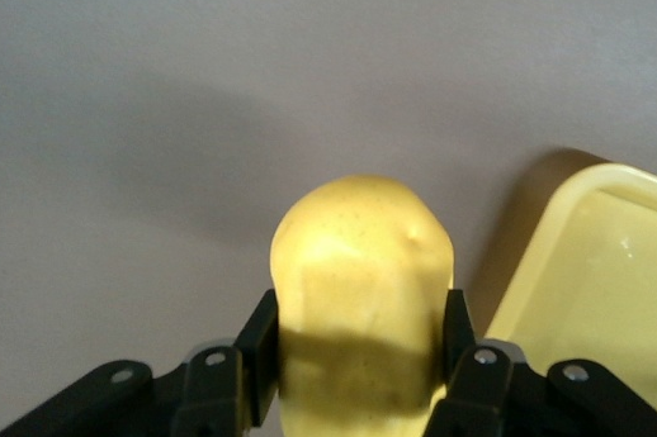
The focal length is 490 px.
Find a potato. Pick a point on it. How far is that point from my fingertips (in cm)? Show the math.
Where the fingertips would meet: at (364, 336), depth: about 16.4 cm
Potato: at (360, 272), depth: about 13.5 cm
Forward = object depth - fingertip depth = 13.5 - 16.4 = -2.9 cm
Right of the fingertips: about 0.1 cm
Down from the fingertips: about -2.9 cm
Total distance = sqrt(forward^2 + right^2 + down^2) = sqrt((-2.9)^2 + 0.1^2 + (-2.9)^2) = 4.1 cm
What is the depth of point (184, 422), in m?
0.087
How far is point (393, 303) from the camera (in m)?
0.134
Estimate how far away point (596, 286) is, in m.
0.325
